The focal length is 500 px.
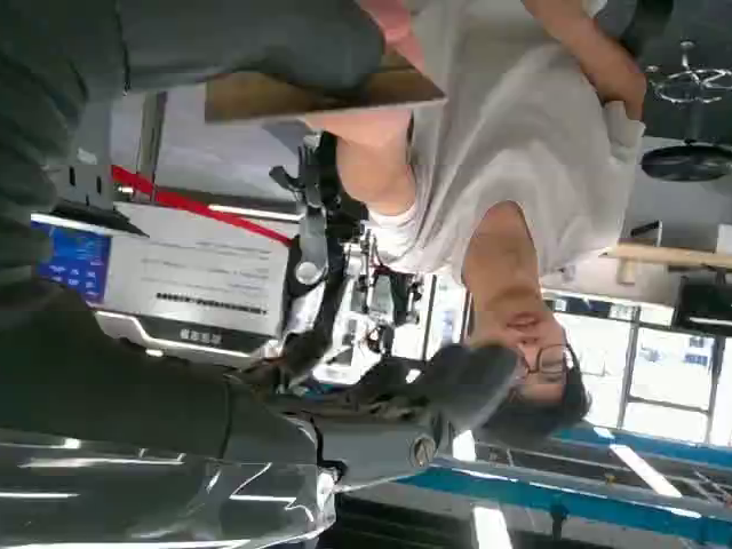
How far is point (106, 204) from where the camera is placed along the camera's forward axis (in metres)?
1.374

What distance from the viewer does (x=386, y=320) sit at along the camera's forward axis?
4425mm

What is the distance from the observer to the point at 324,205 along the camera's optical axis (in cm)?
192.5

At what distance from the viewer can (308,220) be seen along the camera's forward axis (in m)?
1.878

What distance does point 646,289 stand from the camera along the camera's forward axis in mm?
2782

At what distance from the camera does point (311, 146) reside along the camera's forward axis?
2030 mm

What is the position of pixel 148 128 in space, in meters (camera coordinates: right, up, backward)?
(-0.793, 0.533, -1.837)

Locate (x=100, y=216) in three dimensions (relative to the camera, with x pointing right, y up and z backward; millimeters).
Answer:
(-705, 154, -1341)

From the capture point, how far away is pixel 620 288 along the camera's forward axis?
283.0cm

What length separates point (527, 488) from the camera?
13.553 feet

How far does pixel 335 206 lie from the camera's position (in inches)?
79.45
